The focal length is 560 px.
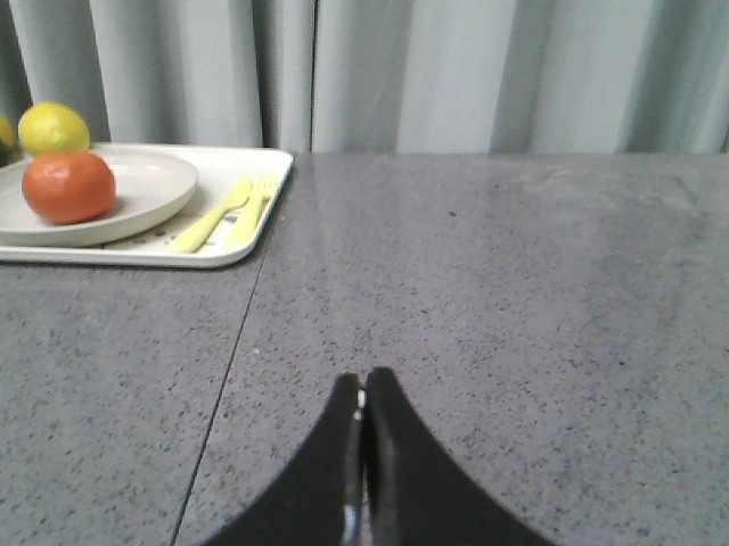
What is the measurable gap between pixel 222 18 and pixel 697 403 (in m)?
0.594

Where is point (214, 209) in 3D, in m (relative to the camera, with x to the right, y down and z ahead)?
(-0.138, -0.047, 0.530)

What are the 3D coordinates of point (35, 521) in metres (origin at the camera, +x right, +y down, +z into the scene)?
(-0.141, 0.114, 0.245)

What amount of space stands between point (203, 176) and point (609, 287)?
0.424 m

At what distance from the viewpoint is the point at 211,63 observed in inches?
26.43

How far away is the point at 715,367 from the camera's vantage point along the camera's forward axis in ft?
1.144

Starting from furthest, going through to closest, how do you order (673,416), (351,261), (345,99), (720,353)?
1. (345,99)
2. (351,261)
3. (720,353)
4. (673,416)

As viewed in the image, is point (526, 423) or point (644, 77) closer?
point (526, 423)

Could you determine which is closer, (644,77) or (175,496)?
(175,496)

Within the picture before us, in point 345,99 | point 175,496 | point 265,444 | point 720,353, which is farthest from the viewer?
point 345,99

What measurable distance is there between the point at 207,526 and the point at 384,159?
1.714ft

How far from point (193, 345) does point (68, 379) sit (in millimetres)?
71

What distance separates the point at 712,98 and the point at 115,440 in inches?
30.15

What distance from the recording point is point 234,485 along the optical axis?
264mm

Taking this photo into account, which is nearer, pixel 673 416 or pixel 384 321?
pixel 673 416

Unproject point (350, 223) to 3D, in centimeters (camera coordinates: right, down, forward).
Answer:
(-1.0, -3.4, 52.8)

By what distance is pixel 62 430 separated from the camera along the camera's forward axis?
0.957 ft

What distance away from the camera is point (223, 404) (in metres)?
0.311

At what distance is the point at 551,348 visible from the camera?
362 millimetres

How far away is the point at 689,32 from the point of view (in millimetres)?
689

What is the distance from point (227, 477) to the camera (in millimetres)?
268

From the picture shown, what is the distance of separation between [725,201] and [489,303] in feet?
1.176

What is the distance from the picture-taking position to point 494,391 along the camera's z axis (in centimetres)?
32.5
